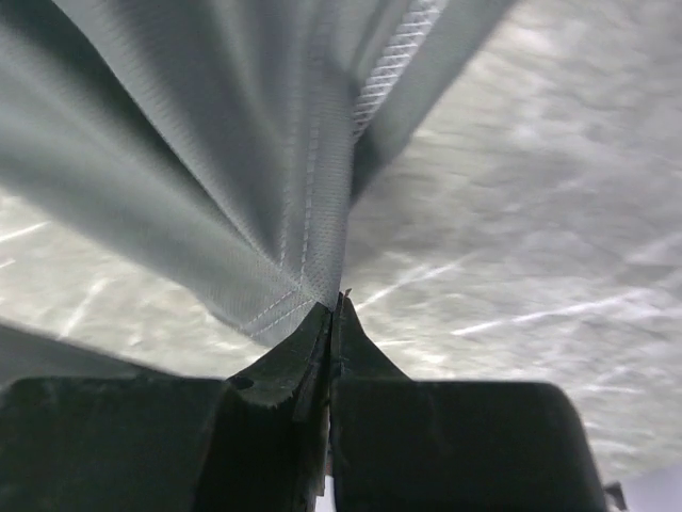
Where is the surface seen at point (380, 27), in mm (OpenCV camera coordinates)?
(9, -64, 117)

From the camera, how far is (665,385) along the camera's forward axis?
8.35 inches

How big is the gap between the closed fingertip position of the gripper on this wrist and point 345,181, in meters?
0.045

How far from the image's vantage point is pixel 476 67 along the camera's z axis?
119 millimetres

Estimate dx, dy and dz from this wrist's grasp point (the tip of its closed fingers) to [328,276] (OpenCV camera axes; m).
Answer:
(-0.002, -0.010, 0.008)

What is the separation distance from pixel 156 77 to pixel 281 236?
0.070 metres

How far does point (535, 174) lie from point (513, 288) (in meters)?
0.058

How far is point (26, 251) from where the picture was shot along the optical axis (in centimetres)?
21.3

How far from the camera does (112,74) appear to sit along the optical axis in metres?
0.136

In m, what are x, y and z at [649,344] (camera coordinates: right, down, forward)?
(0.139, 0.042, 0.192)

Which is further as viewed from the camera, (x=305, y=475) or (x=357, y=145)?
(x=357, y=145)

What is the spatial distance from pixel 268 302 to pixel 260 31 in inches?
4.49

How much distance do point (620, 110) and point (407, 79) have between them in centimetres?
6.3

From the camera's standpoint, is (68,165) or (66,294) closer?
(68,165)

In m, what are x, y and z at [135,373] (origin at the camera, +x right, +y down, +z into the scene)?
(-0.150, 0.084, 0.292)

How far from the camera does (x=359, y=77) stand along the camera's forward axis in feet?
0.423

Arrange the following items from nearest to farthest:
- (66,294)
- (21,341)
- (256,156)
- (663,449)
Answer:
1. (256,156)
2. (66,294)
3. (663,449)
4. (21,341)

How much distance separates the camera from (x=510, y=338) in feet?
0.668

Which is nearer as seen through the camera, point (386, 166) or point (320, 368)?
point (320, 368)

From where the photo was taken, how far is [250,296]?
195 millimetres

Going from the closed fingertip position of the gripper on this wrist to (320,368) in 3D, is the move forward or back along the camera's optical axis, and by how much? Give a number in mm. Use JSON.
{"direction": "back", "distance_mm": 63}

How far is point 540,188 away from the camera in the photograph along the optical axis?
14.3 centimetres

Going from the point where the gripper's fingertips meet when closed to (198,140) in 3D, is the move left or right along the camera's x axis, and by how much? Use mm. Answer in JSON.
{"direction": "left", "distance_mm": 47}

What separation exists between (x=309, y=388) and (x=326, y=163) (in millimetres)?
92

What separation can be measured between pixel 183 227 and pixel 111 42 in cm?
7.7

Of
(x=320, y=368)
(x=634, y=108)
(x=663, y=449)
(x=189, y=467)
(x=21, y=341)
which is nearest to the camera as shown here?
(x=189, y=467)

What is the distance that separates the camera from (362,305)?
20.2 centimetres
